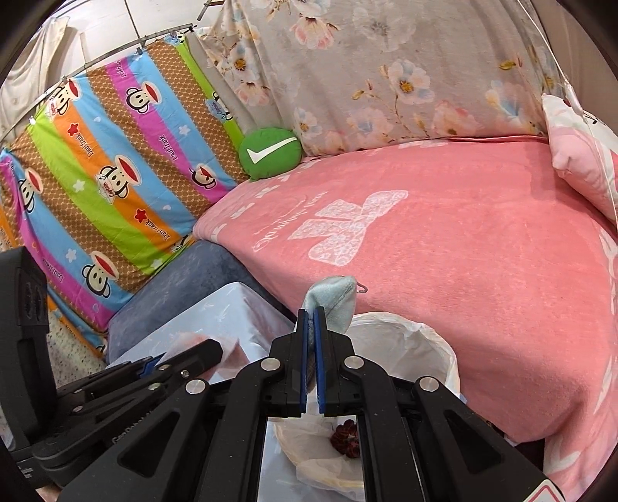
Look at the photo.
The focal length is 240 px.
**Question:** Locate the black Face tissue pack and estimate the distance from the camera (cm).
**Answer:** The camera can't see the black Face tissue pack from here.

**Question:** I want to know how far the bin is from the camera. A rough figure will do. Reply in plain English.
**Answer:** The range from the camera to the bin is 29 cm.

